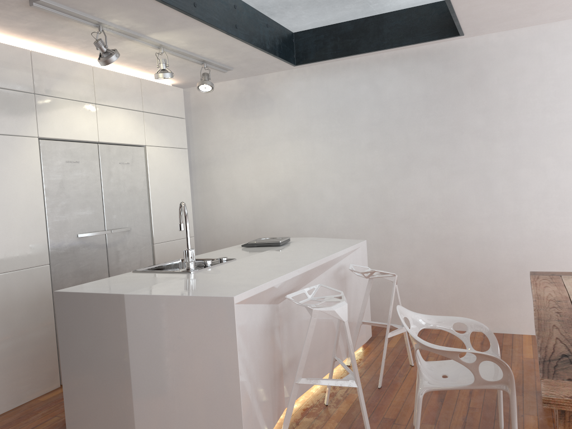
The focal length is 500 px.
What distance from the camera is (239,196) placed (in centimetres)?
521

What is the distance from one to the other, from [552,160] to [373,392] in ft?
7.71

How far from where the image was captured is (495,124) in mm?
4109

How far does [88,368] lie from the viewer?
2428mm

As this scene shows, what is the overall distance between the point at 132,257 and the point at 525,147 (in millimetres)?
3448

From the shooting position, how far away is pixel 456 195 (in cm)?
428

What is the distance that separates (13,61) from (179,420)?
266cm

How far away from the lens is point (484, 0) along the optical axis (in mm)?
3297

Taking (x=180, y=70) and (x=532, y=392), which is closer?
(x=532, y=392)

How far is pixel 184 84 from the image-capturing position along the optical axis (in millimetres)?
5206

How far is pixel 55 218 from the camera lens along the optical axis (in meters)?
3.66

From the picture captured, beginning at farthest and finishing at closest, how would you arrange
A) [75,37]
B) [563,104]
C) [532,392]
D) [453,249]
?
[453,249]
[563,104]
[75,37]
[532,392]

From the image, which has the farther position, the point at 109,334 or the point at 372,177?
the point at 372,177

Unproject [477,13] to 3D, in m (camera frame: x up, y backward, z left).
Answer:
(1.44, -3.56, -1.37)

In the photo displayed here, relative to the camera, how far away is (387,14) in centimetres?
428

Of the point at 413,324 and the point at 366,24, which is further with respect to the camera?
the point at 366,24

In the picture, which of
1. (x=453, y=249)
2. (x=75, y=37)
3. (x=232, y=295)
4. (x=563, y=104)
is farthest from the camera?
(x=453, y=249)

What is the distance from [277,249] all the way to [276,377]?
110 centimetres

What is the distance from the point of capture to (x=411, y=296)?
4511 mm

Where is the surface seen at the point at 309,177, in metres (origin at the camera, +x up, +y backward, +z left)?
(0.36, -4.86, -0.23)

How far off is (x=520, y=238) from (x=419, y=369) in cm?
221

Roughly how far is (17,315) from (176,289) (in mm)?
1633

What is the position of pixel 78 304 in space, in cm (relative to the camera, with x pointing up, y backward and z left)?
(-44, -242, 102)
